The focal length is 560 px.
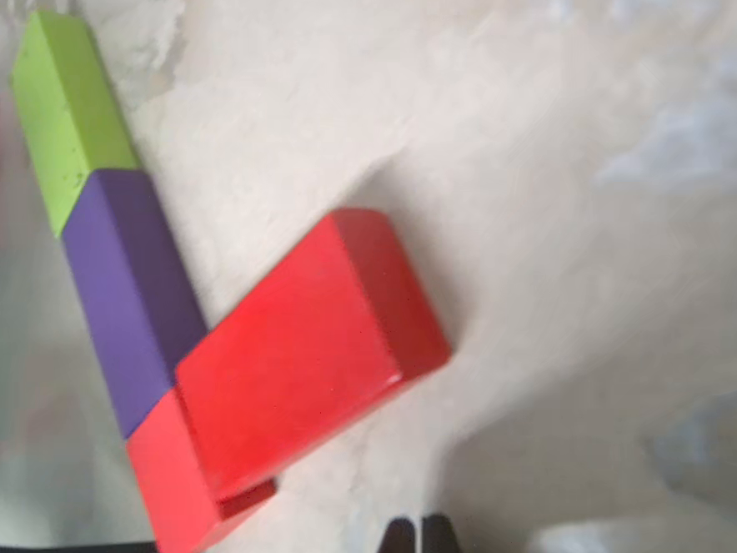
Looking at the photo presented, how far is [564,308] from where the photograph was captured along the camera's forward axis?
0.083 m

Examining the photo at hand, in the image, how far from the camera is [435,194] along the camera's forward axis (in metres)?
0.098

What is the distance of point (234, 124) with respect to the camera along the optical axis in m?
0.136

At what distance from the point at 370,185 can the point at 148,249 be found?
0.235 ft

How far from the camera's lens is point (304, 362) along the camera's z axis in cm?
10.3

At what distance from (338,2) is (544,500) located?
9.3 centimetres

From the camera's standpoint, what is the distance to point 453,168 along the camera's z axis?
9.5 cm

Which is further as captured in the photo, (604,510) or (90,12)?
(90,12)

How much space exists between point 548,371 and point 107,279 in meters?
0.116

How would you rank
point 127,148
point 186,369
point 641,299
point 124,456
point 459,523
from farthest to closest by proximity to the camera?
point 124,456, point 127,148, point 186,369, point 459,523, point 641,299

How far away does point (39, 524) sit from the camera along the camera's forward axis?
0.790 ft

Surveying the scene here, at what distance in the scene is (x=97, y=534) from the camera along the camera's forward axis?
0.204 meters

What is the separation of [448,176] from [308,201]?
36mm

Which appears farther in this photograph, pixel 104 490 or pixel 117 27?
pixel 104 490

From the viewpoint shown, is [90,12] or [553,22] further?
[90,12]

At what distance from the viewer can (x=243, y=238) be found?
136 millimetres

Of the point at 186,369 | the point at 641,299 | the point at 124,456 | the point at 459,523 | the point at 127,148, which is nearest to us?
the point at 641,299

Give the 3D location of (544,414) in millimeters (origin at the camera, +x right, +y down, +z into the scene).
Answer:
(28, 20, 87)

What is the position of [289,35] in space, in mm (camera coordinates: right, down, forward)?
(-17, -49, 120)

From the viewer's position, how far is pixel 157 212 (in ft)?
0.517

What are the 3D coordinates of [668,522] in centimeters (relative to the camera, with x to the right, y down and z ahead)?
(4.2, 3.1, 7.6)

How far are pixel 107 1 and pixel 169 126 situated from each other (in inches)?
2.02

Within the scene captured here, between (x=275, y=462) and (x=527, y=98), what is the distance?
77 mm
